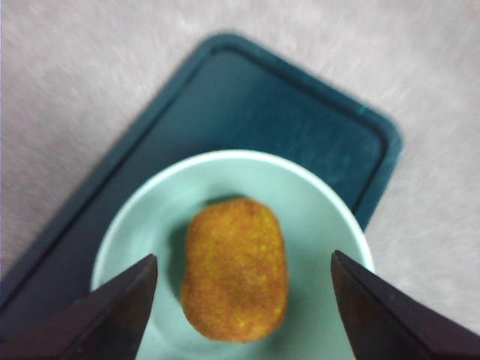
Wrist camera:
With the least rotation, the arm should get the teal-green bowl @ (x=145, y=214) off the edge of the image. Should the camera yaw right or left?
(A) left
(B) right
=> B
As a diptych made by cutting this image in two, which panel omits the part of the teal-green bowl @ (x=145, y=214), right or left?
(A) right
(B) left
=> A
